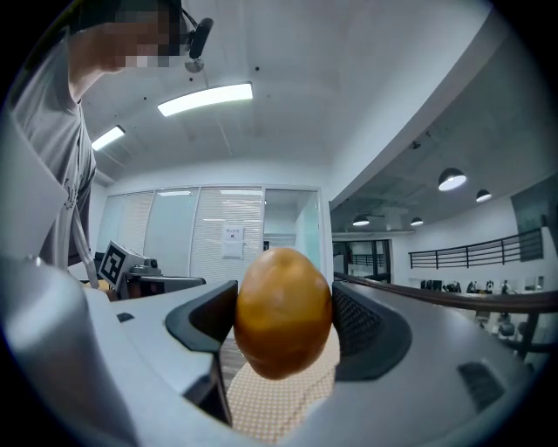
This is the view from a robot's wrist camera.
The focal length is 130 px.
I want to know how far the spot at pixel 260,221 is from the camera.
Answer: Looks like 78.5 in.
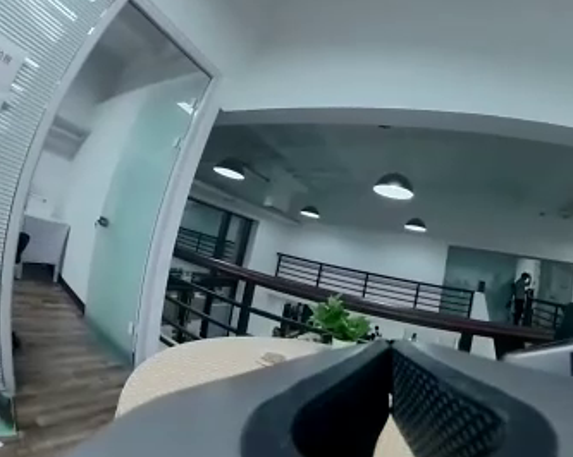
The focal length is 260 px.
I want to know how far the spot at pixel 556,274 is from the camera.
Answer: Looks like 170.4 in.
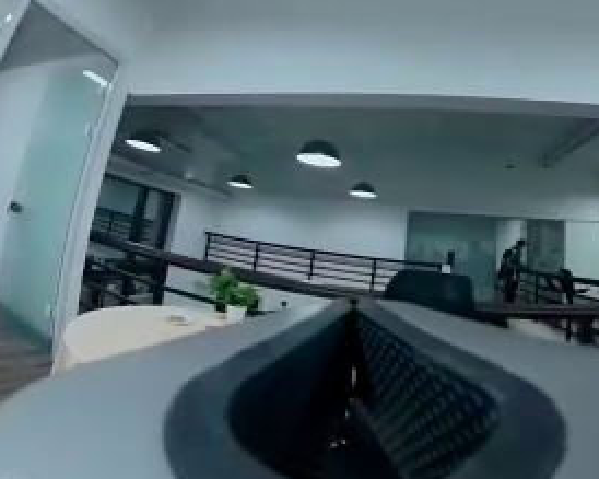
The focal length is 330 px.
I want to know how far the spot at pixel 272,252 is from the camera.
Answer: Looks like 340.2 in.
